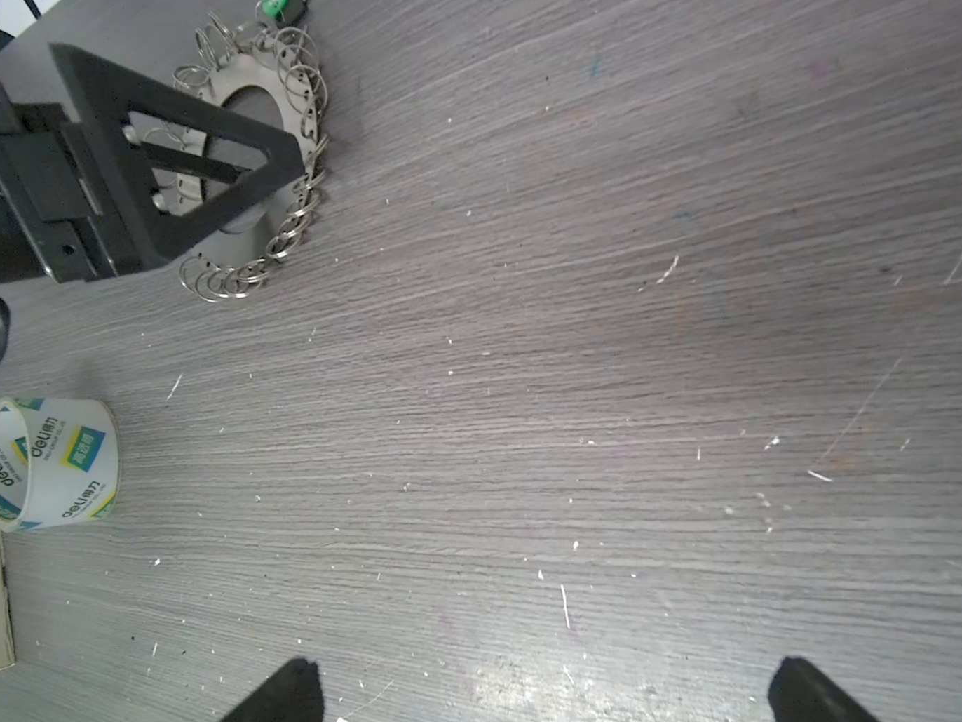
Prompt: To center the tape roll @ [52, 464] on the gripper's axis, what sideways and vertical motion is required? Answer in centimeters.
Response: left by 33.9cm and down by 8.8cm

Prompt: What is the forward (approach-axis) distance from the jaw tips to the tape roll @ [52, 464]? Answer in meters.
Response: 0.217m

